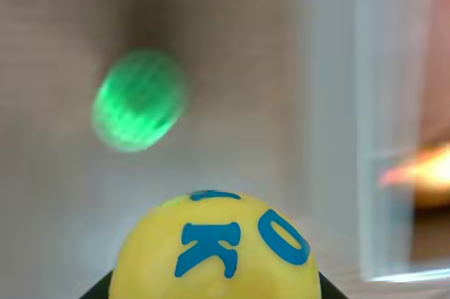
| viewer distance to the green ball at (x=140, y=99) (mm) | 193 |
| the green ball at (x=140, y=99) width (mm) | 53 |
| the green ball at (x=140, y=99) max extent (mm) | 77 |
